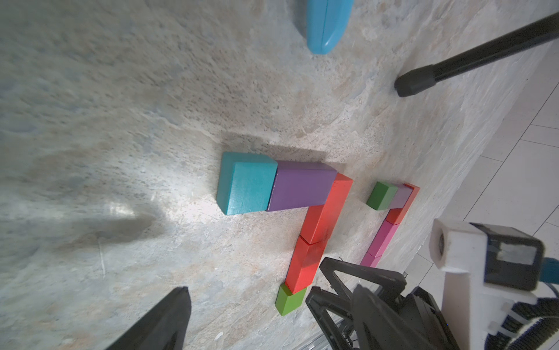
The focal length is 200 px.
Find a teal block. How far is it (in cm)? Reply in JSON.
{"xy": [247, 173], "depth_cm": 10.3}
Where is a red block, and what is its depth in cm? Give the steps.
Position in the image: (321, 219)
Edges: (310, 243), (340, 173)
Apparent size = √((340 − 310)² + (243 − 173)²) = 76 px
Physical size ≈ 6.2 cm
Distance from the camera = focal length × physical size / apparent size = 200 × 6.2 / 76 = 16.3 cm
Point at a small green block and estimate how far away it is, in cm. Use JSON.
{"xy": [288, 302], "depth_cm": 19.9}
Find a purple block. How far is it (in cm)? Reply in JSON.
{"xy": [303, 181], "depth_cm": 13.1}
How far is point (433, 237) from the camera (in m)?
0.15
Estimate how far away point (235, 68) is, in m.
0.09
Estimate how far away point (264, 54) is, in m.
0.10
